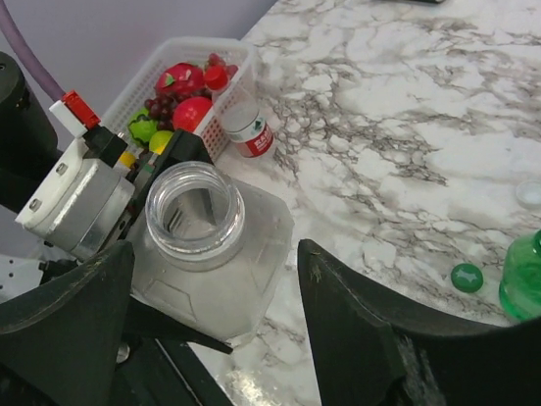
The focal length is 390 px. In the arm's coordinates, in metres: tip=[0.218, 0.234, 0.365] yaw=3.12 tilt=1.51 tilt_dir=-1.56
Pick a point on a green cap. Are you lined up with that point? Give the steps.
Green cap: at (467, 279)
Spot straight below the gripper: (221, 253)
Error right in the image ~ 0.120 m
Error up in the image ~ 0.092 m, after correcting for the viewing angle (in raw pixels, the point is below the landing spot)
Image right, in the arm's axes = (cos(yaw), sin(yaw)) = (cos(3.12), sin(3.12)) = (-1.000, 0.022)
Image up, in the arm's axes = (-sin(yaw), cos(yaw)) = (-0.022, -1.000)
Move = error right * image right + error up * image up = 0.120 * (-1.000, 0.022) + 0.092 * (-0.022, -1.000) = (-0.122, -0.089) m
Goal = tip + move = (0.218, 0.234) + (-0.122, -0.089) = (0.096, 0.145) m
Length of the move = sqrt((-0.122)**2 + (-0.089)**2) = 0.151 m
Lined up (within 0.02 m)? 0.151 >= 0.02, so no
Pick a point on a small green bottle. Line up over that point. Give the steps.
Small green bottle: at (519, 286)
Spot straight below the gripper: (221, 253)
Error right in the image ~ 0.142 m
Error up in the image ~ 0.046 m, after correcting for the viewing angle (in raw pixels, the point is below the landing spot)
Image right, in the arm's axes = (cos(yaw), sin(yaw)) = (cos(3.12), sin(3.12)) = (-1.000, 0.022)
Image up, in the arm's axes = (-sin(yaw), cos(yaw)) = (-0.022, -1.000)
Move = error right * image right + error up * image up = 0.142 * (-1.000, 0.022) + 0.046 * (-0.022, -1.000) = (-0.143, -0.043) m
Goal = tip + move = (0.218, 0.234) + (-0.143, -0.043) = (0.075, 0.191) m
Length of the move = sqrt((-0.143)**2 + (-0.043)**2) = 0.149 m
Lined up to begin with (within 0.02 m)? 0.149 >= 0.02, so no
